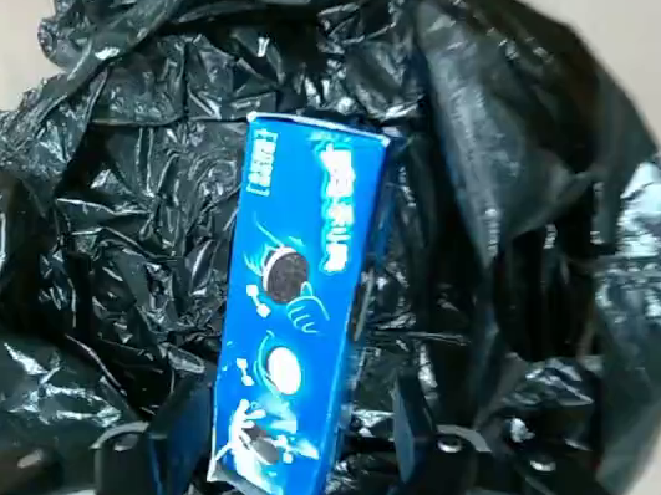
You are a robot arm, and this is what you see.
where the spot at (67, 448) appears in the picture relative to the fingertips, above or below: below
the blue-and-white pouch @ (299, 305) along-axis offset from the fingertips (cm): 4
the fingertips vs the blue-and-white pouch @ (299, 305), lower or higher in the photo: lower
